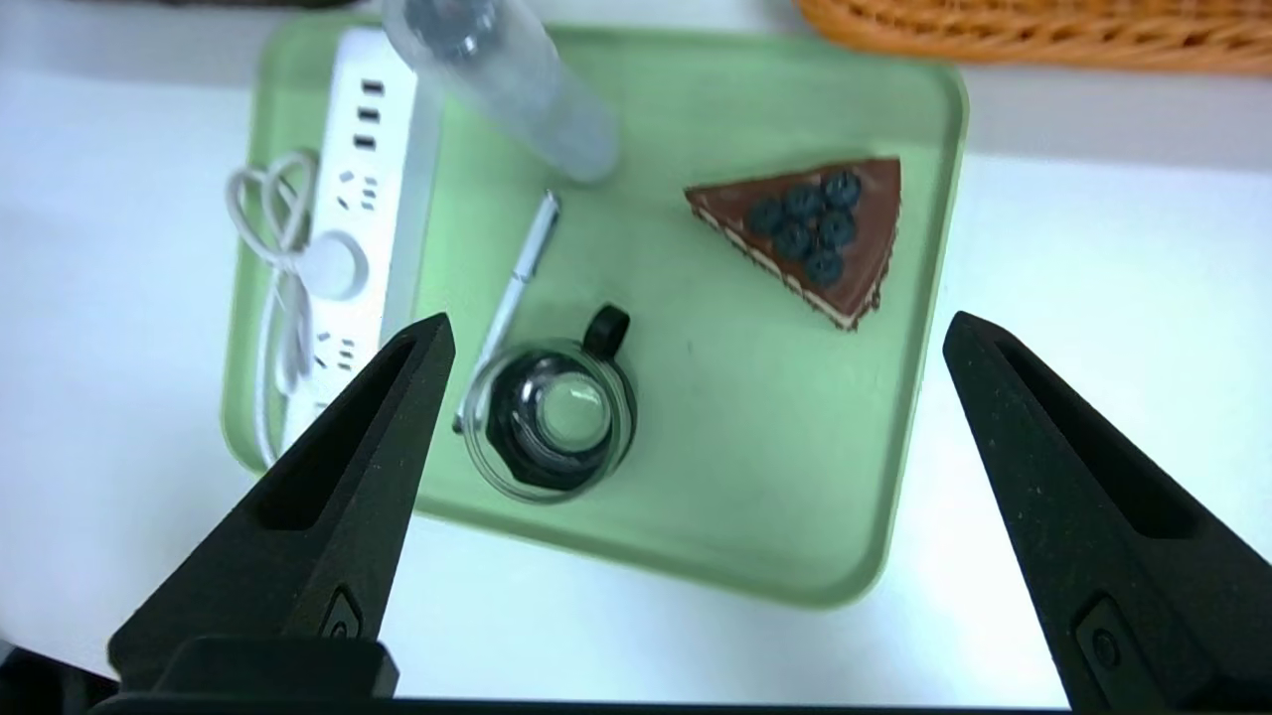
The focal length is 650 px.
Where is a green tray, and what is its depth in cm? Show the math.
Location: (743, 504)
Edge pixels: (425, 255), (925, 342)
Apparent span = √((925 - 425)² + (342 - 255)²) = 508 px
True span ≈ 26.5 cm
Distance = focal length · true span / apparent span = 650 · 26.5 / 508 = 33.9 cm
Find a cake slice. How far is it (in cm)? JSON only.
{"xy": [806, 219], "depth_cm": 27.1}
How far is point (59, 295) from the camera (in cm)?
42.2
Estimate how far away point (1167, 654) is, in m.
0.070
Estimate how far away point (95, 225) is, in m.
0.417
